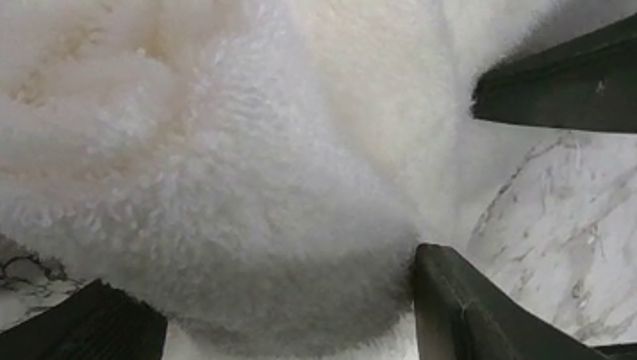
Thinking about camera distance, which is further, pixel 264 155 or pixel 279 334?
pixel 279 334

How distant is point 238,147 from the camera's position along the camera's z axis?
0.108 metres

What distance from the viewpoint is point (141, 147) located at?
3.97 inches

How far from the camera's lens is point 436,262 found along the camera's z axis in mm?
131

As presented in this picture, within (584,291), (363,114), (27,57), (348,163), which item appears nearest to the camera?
(27,57)

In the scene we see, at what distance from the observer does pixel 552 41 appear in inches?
8.38

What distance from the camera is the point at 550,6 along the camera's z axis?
201mm

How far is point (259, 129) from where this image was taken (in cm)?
11.0

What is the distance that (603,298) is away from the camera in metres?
0.388

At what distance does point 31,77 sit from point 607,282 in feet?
1.108

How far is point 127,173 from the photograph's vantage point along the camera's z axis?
0.100 meters

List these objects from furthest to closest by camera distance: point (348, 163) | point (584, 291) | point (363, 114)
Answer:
1. point (584, 291)
2. point (363, 114)
3. point (348, 163)

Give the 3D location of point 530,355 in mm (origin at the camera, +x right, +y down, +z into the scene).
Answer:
(25, 20, 89)

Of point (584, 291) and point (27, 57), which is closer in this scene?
point (27, 57)

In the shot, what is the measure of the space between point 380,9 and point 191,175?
0.215 feet

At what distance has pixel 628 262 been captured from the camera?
1.279 feet

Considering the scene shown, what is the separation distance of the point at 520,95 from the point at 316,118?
0.305 feet

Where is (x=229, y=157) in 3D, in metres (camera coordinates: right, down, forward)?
(-0.012, -0.003, 0.107)

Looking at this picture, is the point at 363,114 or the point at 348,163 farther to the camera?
the point at 363,114

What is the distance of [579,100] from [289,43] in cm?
10.9

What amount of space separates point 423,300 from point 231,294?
1.48 inches

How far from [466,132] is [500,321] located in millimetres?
108

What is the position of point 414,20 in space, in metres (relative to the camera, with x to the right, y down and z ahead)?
(0.020, -0.033, 0.160)
